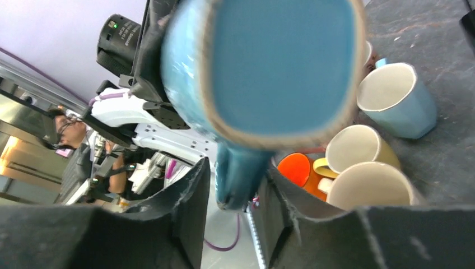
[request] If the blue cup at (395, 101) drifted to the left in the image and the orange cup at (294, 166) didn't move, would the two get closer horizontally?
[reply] Yes.
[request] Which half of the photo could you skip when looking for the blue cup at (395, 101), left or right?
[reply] Left.
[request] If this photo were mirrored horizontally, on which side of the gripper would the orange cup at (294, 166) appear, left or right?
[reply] Left.
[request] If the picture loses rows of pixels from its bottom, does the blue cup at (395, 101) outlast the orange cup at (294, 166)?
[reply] Yes.
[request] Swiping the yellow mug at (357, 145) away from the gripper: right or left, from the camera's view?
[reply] Right.
